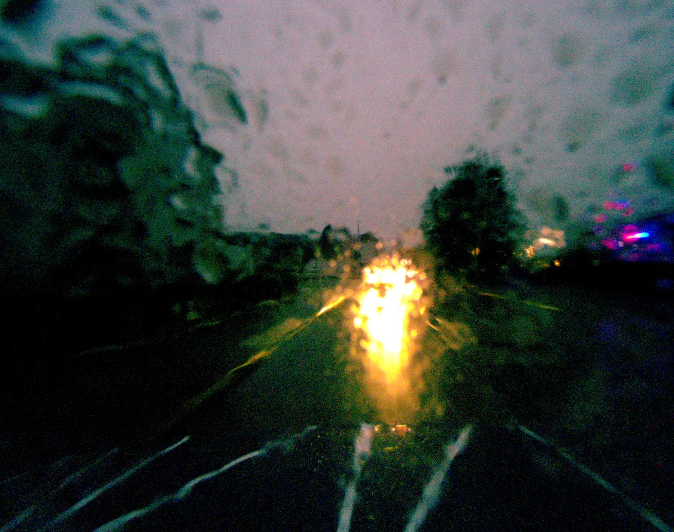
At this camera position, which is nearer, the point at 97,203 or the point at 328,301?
the point at 97,203

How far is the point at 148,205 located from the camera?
13.7 m

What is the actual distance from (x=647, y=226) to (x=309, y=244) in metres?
48.4

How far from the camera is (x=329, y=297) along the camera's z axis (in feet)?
57.0

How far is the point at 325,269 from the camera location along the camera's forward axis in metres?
54.1

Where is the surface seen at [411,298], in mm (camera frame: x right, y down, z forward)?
(4200, 1837, 16398)

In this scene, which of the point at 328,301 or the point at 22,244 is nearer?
the point at 22,244

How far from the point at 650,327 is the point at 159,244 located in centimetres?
1796

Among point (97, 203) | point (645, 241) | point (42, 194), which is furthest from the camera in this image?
point (645, 241)

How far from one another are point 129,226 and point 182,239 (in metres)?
3.30

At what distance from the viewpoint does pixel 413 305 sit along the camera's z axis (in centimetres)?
1329

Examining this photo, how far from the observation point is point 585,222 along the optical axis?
103 ft

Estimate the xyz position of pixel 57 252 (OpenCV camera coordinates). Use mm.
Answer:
(-8117, -377, 9852)

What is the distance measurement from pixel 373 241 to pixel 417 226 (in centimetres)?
2374

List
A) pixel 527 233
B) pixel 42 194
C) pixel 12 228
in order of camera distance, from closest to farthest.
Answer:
pixel 12 228
pixel 42 194
pixel 527 233

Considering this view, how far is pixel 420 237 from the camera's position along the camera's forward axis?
1939 inches

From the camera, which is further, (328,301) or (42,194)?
(328,301)

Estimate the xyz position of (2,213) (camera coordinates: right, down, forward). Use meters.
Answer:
(-8.34, -1.31, 8.62)

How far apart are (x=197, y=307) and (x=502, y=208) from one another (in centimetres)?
3861

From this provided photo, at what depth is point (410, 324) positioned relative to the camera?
877 cm

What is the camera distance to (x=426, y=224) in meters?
47.2

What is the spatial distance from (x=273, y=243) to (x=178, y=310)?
51.9m

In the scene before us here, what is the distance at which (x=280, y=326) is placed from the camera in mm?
9306
